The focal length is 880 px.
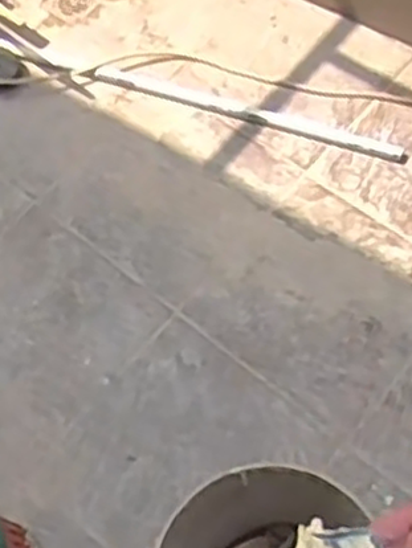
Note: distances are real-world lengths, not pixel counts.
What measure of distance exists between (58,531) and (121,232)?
0.598 meters

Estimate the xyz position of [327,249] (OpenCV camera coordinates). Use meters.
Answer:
(0.243, -0.049, 1.763)

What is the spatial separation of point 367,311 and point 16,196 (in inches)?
30.41

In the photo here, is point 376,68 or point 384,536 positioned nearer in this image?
point 384,536

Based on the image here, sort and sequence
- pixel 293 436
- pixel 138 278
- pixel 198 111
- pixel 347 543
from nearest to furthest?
pixel 347 543 → pixel 293 436 → pixel 138 278 → pixel 198 111

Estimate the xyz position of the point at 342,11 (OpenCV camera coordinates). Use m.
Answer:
(0.316, -0.609, 2.032)

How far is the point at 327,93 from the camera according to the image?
1950mm

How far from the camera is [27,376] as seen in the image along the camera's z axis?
1.697 metres

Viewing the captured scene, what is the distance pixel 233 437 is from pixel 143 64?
2.996ft

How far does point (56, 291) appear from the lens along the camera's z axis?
1776mm

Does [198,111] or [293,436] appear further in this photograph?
[198,111]

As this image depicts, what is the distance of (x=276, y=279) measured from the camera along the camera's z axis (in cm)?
174.0

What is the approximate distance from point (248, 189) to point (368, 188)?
25.3cm

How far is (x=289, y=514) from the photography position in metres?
1.313

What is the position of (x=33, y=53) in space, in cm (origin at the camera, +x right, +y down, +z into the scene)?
(-40.3, -51.6, 204.2)

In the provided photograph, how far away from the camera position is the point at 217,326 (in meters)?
1.702

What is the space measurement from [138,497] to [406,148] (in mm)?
909

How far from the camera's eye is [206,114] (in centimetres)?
194.4

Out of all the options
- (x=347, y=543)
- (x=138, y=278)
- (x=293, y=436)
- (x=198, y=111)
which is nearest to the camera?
(x=347, y=543)

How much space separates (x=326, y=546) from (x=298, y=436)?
1031mm

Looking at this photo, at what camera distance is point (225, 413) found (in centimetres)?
161.7

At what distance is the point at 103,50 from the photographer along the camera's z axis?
2065 mm
